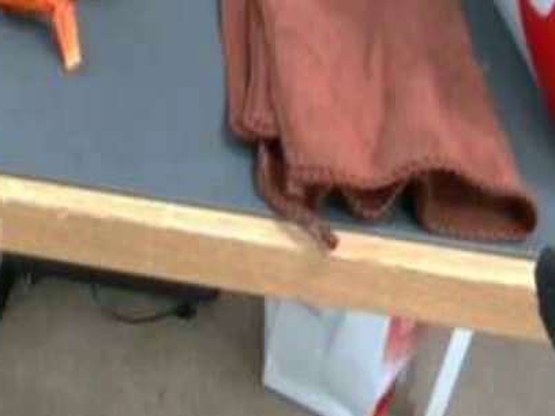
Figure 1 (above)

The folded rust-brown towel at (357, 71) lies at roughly 33.2 centimetres from the camera.
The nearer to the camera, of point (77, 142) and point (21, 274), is point (77, 142).
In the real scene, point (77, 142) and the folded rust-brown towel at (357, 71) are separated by 13.8 centimetres, point to point.
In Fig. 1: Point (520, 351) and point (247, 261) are 116.0 centimetres apart.
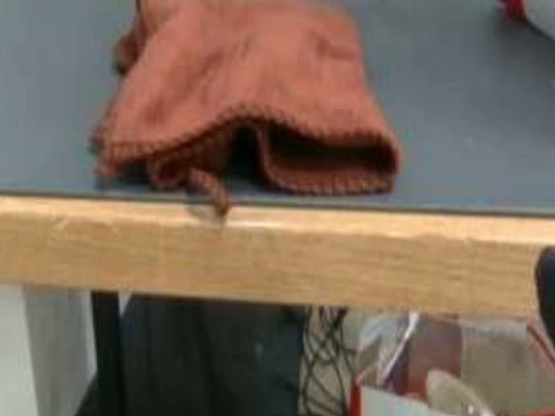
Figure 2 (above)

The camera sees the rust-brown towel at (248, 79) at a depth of 24.1 centimetres.
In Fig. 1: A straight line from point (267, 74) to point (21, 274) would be 106.6 centimetres long.
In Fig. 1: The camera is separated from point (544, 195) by 31.0 centimetres.
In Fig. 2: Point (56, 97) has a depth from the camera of 31.9 centimetres.
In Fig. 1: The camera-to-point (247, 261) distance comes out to 26.8 centimetres.
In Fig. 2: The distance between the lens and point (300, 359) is 140.3 centimetres.
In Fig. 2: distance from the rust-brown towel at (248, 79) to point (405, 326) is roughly 93.4 centimetres
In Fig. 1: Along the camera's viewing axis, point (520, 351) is 131.3 centimetres out.
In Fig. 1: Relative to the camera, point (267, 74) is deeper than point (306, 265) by 4.4 centimetres.
